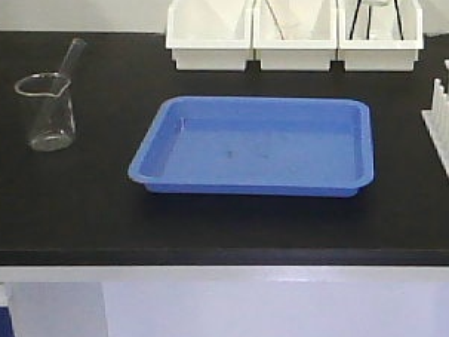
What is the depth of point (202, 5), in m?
1.537
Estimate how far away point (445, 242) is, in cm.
91.1
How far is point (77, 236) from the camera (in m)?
0.914
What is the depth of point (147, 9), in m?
1.553
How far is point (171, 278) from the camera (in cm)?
140.2
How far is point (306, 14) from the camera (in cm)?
155.0
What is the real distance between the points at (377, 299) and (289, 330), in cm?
18.7
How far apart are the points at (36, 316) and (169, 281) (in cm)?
40.4
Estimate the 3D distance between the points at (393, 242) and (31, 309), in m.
0.511
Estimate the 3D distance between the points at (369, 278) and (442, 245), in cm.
50.2
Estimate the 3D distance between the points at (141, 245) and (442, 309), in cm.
72.3
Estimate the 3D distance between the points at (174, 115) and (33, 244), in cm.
31.2
